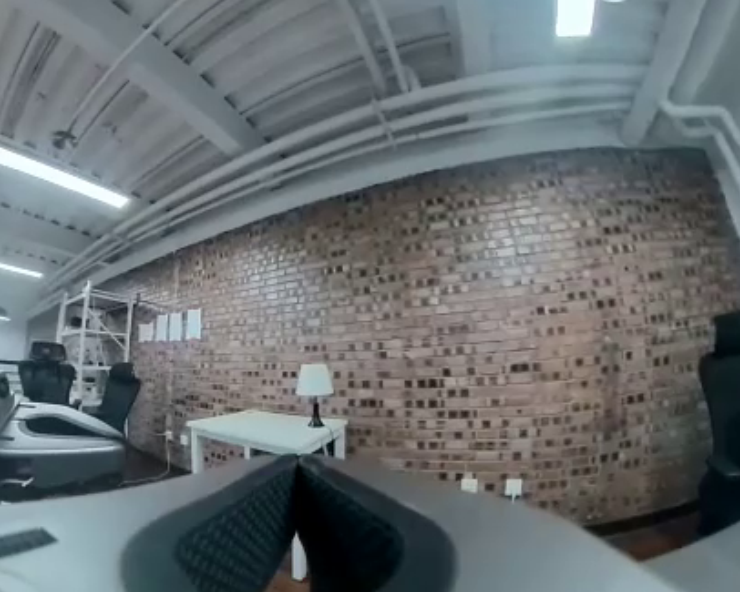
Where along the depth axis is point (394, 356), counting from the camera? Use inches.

around 63.8 inches

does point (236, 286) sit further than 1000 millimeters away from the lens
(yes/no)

yes

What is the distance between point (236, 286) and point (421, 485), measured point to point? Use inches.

around 88.2 inches

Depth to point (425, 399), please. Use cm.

around 152.4 centimeters

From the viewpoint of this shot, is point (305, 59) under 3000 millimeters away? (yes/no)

yes

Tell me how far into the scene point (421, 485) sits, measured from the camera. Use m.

around 0.087 meters

